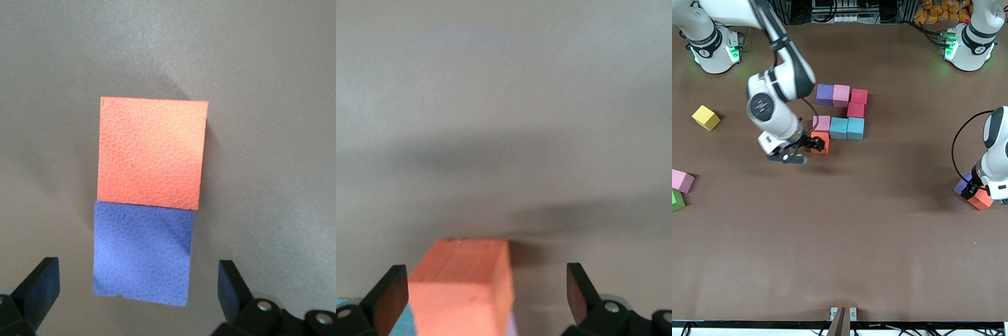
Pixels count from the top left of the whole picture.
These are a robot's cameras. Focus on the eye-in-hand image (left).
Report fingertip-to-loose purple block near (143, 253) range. approx. 1.4 centimeters
